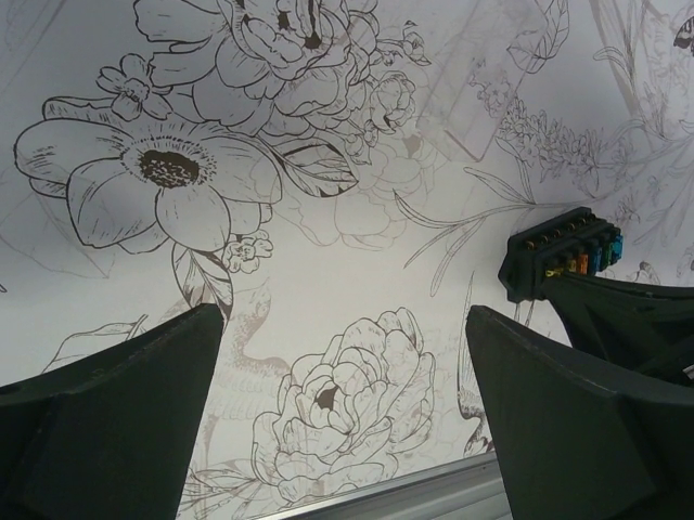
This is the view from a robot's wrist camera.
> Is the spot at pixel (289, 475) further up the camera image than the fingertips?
no
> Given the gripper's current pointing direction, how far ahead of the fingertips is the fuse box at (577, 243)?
12.3cm
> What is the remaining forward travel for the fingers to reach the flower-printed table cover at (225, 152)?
7.2cm
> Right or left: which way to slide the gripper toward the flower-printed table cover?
left
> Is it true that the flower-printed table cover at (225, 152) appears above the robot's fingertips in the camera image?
yes
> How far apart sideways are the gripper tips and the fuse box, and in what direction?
right by 17.3cm
